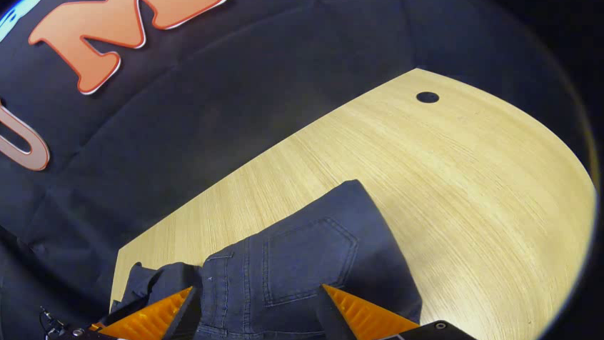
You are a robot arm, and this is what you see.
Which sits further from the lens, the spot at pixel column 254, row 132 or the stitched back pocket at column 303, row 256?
The spot at pixel column 254, row 132 is the farther one.
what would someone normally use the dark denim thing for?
it's clothing, normally worn on the legs.
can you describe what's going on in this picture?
a pair of dark jeans is lying on a light wood-look table, with two orange and black gripper fingers at the bottom of the view. behind the table there's a dark cloth backdrop with some big orange letters at the upper left.
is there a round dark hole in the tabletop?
yes, there's one near the far corner of the tabletop.
